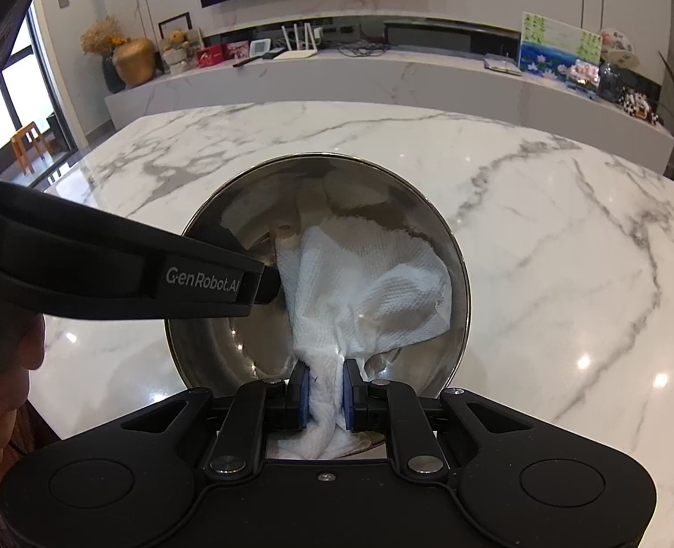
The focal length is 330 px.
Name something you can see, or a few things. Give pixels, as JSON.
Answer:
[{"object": "waffle-textured white cloth", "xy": [374, 280]}]

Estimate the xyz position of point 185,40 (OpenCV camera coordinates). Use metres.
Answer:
(-0.932, -1.478, 1.572)

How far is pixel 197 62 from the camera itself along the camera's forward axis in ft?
5.379

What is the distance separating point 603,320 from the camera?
0.196m

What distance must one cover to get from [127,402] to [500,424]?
0.721 ft

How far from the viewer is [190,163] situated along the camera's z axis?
16.20 inches

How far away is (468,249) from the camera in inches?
10.03

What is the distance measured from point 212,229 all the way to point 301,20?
1.788 meters

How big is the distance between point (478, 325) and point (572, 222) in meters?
0.177

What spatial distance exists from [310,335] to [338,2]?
1.741 meters

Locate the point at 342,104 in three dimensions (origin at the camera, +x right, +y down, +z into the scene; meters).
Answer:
(0.011, -0.281, 0.510)

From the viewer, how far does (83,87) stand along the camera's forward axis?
1740 millimetres

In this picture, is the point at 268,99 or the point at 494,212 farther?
the point at 268,99

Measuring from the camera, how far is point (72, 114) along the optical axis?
5.798 feet

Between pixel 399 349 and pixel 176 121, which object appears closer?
pixel 399 349

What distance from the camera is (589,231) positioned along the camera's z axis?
262 mm

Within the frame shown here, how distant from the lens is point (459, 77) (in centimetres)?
113.4

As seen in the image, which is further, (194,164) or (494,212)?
(194,164)
